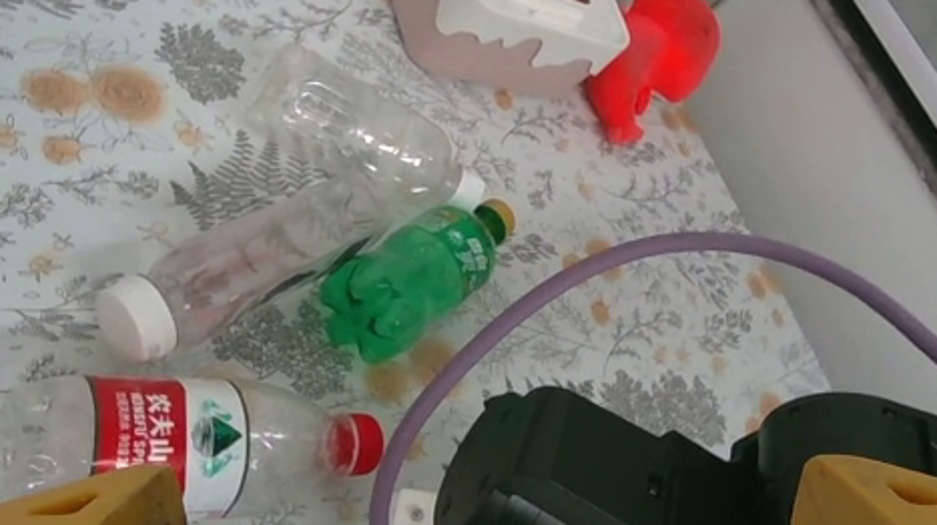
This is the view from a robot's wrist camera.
Query: Which direction, left or right in the image, do you nudge the green bottle at <412, 289> to move it farther from the red-labelled bottle at <183, 435>?
Result: right
Query: If someone wants the gripper to back off from the green bottle at <412, 289>, which way, left or right, should they move it in the camera's view?
Result: right
Query: If you index the photo as a matrix with rows counted from the top, does the red-labelled bottle at <183, 435> sit in a later row than the green bottle at <412, 289>?
Result: yes
